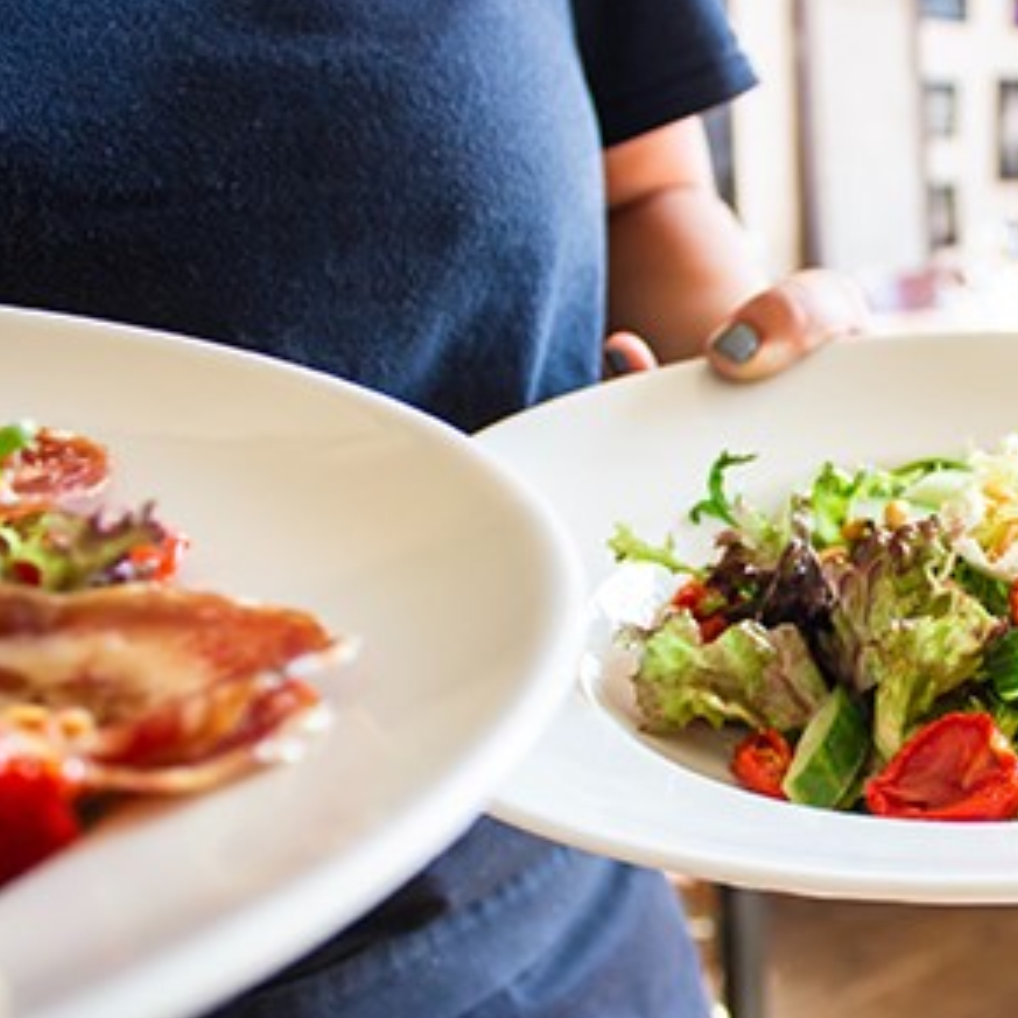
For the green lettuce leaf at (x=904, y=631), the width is 43 mm.
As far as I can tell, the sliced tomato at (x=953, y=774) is 601 mm from the camera.
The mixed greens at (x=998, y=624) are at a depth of 664 mm.
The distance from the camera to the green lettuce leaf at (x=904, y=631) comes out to 648 mm.
